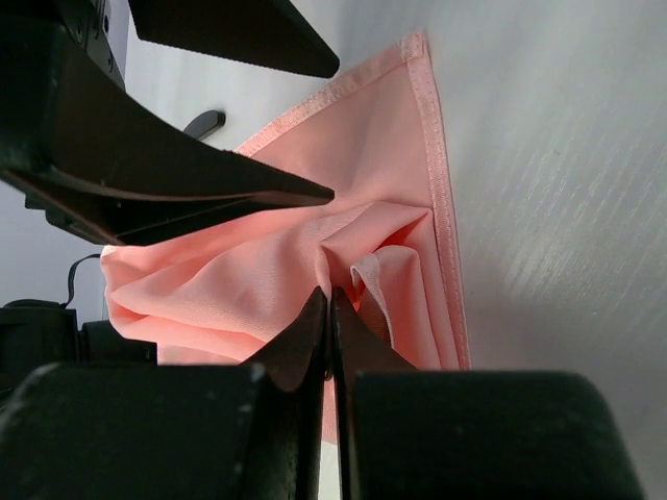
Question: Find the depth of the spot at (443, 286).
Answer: 13.5 cm

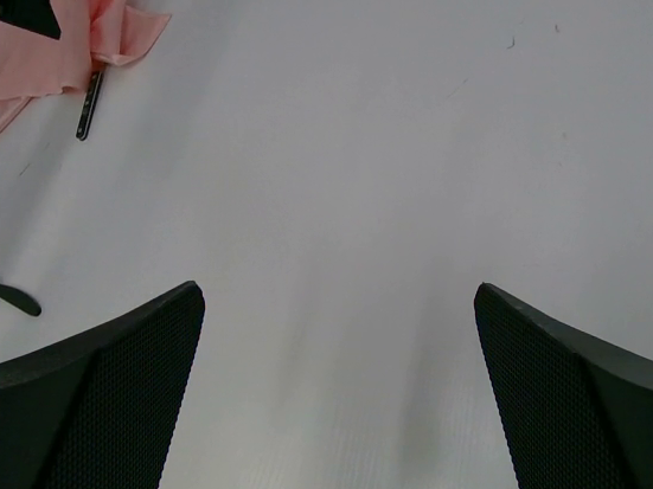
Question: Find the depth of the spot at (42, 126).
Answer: 65.3 cm

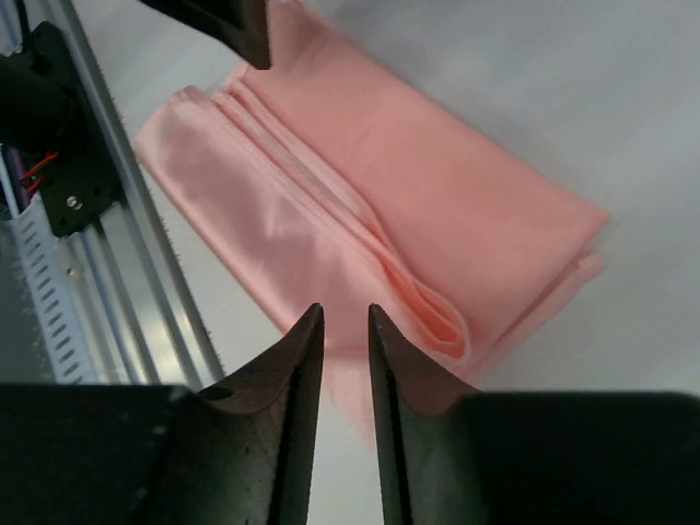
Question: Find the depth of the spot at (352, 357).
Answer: 23.9 cm

